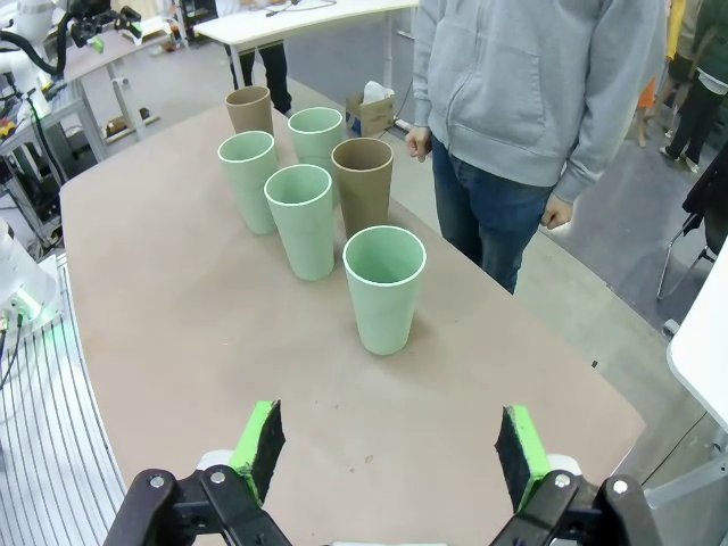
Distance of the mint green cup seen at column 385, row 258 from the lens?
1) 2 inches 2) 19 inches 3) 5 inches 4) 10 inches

2

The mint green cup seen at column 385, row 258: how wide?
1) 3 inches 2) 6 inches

1

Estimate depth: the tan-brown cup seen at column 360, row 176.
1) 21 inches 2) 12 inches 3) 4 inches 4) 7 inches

1

